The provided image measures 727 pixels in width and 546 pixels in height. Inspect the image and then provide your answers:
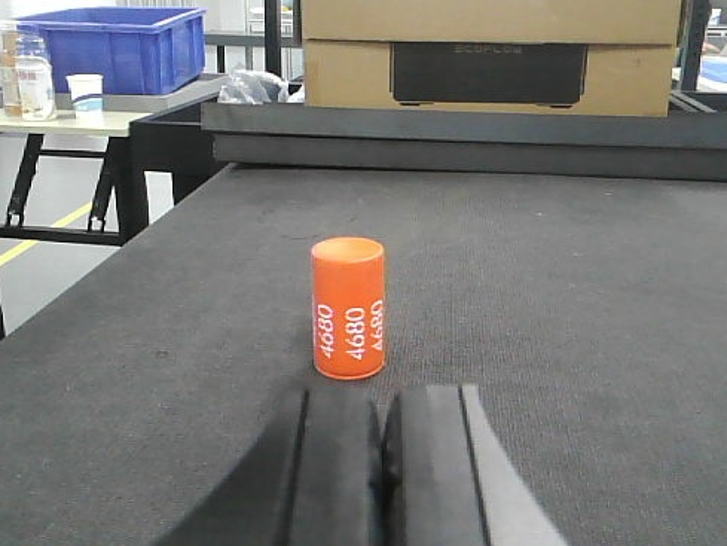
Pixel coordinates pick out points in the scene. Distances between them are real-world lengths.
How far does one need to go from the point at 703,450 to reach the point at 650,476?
43mm

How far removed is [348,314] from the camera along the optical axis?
0.444m

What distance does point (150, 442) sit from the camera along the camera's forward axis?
0.406m

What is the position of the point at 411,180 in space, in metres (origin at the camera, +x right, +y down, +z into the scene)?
(0.059, -0.114, 0.903)

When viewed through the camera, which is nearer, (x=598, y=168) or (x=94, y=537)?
(x=94, y=537)

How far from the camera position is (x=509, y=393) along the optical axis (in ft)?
1.473

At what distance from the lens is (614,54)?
898 millimetres

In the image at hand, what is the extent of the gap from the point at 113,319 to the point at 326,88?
493mm

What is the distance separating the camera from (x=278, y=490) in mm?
87

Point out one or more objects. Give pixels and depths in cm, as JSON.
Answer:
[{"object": "cardboard box", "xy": [489, 20], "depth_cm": 88.7}, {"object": "blue crate", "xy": [119, 46], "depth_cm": 155.6}, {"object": "orange cylinder", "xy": [348, 310], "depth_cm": 44.3}]

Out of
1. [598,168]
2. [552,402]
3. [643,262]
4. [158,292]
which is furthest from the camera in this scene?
[598,168]

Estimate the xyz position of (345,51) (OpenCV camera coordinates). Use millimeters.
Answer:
(-23, -282, 918)

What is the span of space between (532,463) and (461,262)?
0.283 meters

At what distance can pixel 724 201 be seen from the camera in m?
0.829

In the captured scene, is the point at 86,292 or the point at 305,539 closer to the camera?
the point at 305,539

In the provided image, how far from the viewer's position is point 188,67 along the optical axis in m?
1.816

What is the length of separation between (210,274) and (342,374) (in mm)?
217

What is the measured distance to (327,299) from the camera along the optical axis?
1.453 ft
